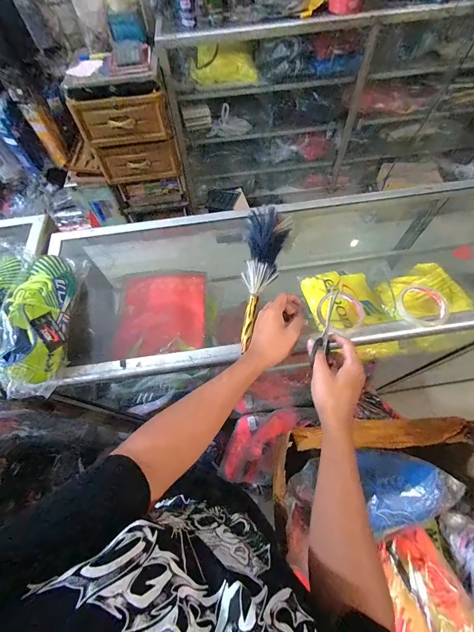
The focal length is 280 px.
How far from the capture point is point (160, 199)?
175.6 cm

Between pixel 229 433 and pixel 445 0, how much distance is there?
84.15 inches

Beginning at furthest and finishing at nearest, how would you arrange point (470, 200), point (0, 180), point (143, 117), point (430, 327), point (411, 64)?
point (0, 180), point (411, 64), point (143, 117), point (470, 200), point (430, 327)

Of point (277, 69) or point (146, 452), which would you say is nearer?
point (146, 452)

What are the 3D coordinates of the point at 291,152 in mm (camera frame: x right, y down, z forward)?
(342, -1023, 1754)

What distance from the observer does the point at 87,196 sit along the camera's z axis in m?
1.666

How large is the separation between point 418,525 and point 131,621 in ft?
1.984

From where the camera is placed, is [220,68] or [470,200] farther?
[220,68]

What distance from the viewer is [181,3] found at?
3.783 feet

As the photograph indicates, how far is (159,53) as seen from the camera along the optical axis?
1.257m

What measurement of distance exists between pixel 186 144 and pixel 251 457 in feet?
5.384

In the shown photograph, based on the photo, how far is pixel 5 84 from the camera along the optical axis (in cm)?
135.8

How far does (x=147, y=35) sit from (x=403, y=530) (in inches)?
84.31

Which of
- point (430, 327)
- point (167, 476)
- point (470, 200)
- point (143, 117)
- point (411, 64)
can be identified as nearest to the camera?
point (167, 476)

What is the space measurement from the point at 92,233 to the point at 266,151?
1409 millimetres

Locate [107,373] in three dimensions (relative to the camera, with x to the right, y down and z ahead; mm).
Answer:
(-237, 105, 513)

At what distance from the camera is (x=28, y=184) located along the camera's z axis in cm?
178.1

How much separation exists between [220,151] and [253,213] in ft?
4.204

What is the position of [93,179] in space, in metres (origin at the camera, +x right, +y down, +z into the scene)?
(-0.804, -0.768, 1.577)

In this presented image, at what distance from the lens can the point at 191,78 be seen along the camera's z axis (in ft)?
4.526

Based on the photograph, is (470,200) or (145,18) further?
(145,18)

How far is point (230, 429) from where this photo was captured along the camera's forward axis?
1233mm

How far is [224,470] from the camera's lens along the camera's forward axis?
3.666ft
